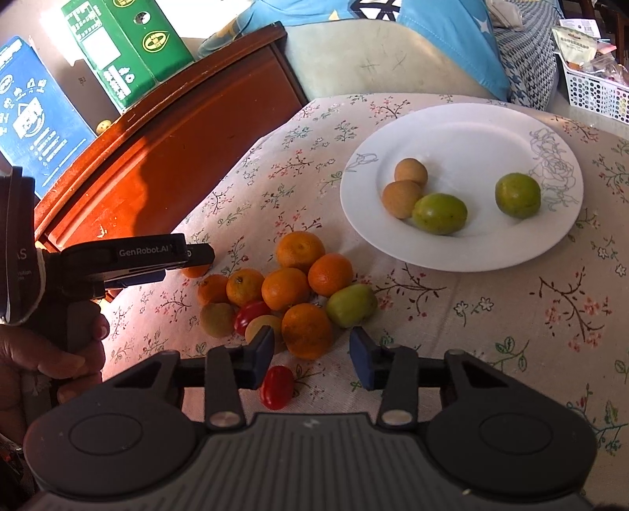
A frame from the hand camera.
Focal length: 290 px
**Question:** The surface at <341, 164> is how far from the tabletop at <491, 315>? Use cm.
**Answer:** Somewhere around 20.9 centimetres.

**Question:** Tell me the distance from the camera to the tabletop at <491, 315>. Use cm.
**Answer:** Somewhere near 13.9 centimetres.

**Question:** Which one is farther, camera-wise: the surface at <116, 170> or the white plate at <464, 251>?
**Answer:** Farther: the surface at <116, 170>

**Question:** What distance separates the surface at <353, 107> from the camera? Use cm.
**Answer:** Roughly 35.4 centimetres from the viewpoint.

**Question:** Is the surface at <190, 240> nearer than 42 centimetres to the camera or not? (yes/no)
**Answer:** yes

**Question:** How far into the scene is the surface at <213, 279>, counting from the camera? Use cm.
**Answer:** 22.7 centimetres, roughly.

**Question:** Between the surface at <497, 176> and the white plate at <464, 251>, how far is it? Use cm.
**Answer:** 8.3 centimetres

